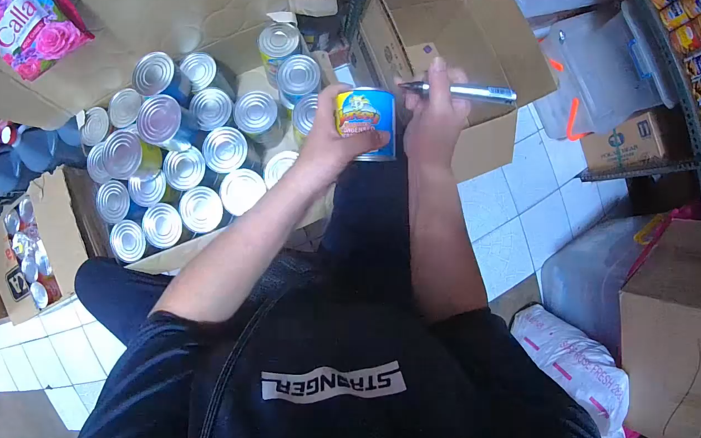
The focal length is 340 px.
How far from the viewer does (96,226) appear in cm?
64.4

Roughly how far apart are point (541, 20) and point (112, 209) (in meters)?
1.095

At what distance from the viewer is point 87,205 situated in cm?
64.0

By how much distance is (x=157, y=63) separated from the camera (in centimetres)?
39.9

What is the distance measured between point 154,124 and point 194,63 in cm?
14.3

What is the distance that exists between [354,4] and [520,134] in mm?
658

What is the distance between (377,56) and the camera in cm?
62.6

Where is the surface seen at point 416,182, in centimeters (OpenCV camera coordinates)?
(7.4, -3.9, 37.1)

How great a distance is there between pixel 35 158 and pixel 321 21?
78.0 centimetres

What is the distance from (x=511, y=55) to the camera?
0.636 m

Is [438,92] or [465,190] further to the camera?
[465,190]

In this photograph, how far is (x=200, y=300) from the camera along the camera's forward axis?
29.9 cm

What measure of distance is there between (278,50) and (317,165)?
28.9 cm

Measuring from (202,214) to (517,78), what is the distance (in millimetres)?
709

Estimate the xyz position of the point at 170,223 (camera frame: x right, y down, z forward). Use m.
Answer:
(-0.288, 0.012, 0.494)

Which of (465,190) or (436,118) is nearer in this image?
(436,118)

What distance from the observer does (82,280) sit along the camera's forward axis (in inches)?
18.21

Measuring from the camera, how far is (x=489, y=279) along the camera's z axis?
0.955m

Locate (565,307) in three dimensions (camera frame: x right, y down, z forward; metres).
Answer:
(0.637, 0.275, 0.828)

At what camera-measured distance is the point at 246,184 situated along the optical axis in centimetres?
50.4
